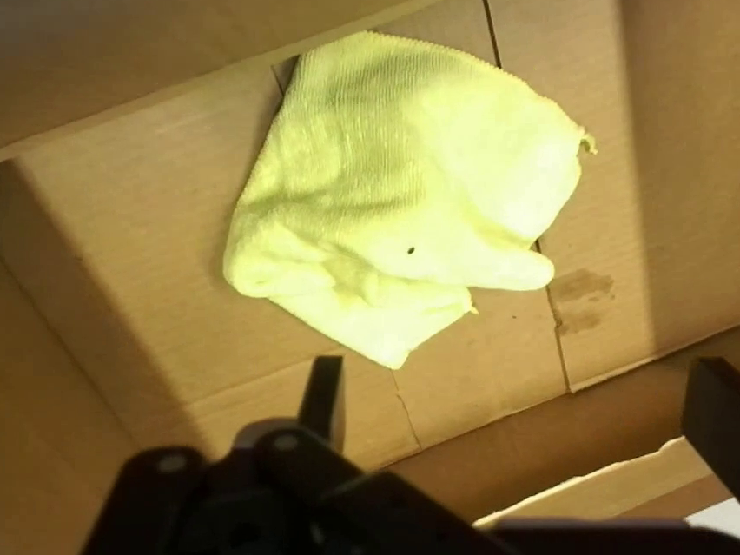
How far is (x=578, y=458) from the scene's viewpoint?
39.6 cm

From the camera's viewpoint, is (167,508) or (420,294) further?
(420,294)

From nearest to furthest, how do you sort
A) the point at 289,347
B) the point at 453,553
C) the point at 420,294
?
the point at 453,553 < the point at 420,294 < the point at 289,347

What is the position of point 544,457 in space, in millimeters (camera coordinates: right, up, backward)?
(112, -116, -403)

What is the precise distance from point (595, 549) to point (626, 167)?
323 mm

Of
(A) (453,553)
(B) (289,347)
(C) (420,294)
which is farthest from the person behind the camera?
(B) (289,347)

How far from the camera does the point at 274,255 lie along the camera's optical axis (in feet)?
1.023

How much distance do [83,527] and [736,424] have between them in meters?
0.283

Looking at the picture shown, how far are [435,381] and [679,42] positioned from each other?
9.54 inches

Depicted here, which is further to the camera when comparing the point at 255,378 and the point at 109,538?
the point at 255,378

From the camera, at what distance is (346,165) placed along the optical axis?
296 millimetres

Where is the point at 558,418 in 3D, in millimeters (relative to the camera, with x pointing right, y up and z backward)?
(128, -96, -425)

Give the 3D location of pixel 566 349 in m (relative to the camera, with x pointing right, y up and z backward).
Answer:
(0.132, -0.048, -0.420)

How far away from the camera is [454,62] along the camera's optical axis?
0.923 feet

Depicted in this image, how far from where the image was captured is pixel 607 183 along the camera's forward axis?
1.223 ft

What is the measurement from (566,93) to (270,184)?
0.549 feet

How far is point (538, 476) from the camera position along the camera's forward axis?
393 mm

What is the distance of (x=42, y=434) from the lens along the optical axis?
0.300 m

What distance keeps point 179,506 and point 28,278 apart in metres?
0.275

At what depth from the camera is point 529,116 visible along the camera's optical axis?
0.932 ft

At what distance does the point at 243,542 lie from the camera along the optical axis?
11.4 cm

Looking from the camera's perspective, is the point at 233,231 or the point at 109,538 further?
the point at 233,231

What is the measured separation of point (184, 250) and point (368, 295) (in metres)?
0.106
